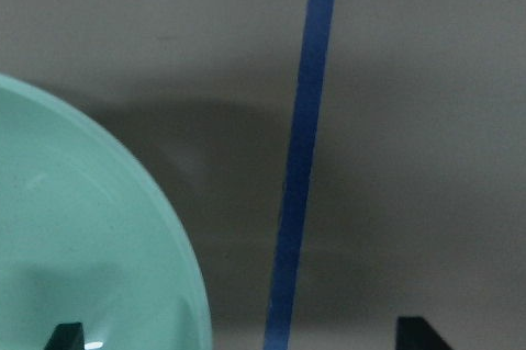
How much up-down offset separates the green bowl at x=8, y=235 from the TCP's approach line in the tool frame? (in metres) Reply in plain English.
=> Moving 0.02 metres up aligns it.
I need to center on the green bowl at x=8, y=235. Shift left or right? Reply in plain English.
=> Hmm, left.
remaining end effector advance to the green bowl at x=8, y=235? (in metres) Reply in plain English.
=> Roughly 0.04 metres ahead of the tips.
